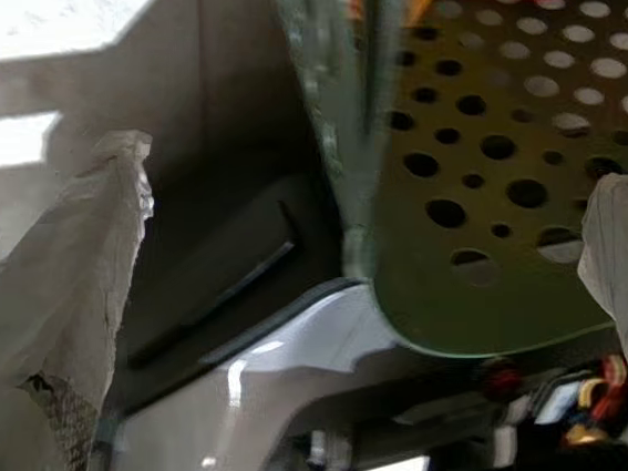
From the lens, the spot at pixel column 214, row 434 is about 38.5 cm away.
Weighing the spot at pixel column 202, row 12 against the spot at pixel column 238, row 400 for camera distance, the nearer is the spot at pixel column 238, row 400.
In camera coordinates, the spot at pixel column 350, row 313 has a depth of 33.6 cm.
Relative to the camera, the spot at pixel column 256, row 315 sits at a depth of 33.7 cm.
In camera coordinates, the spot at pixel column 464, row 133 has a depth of 35.3 cm.
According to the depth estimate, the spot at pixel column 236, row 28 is 51.4 cm from the camera.
